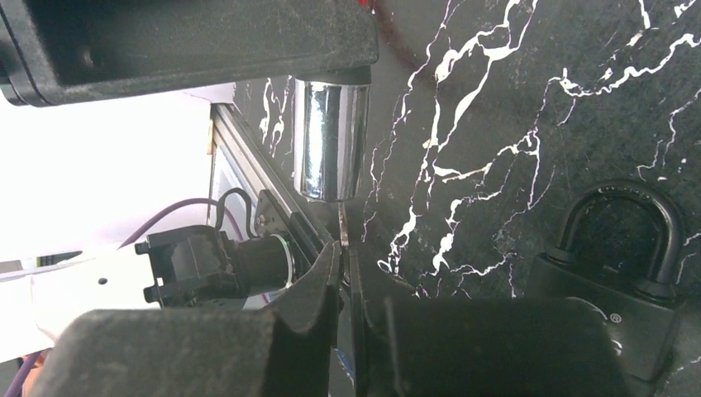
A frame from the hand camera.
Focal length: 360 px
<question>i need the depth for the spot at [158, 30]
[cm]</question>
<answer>The depth is 8.9 centimetres.</answer>
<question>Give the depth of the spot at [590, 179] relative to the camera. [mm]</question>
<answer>162 millimetres or so.</answer>
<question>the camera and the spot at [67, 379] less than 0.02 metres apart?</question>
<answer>no</answer>
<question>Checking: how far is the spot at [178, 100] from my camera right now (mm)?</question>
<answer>I'd estimate 557 millimetres.</answer>
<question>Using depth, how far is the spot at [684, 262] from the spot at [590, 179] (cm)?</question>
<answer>Looks like 4.6 centimetres.</answer>
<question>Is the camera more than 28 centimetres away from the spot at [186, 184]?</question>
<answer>yes</answer>
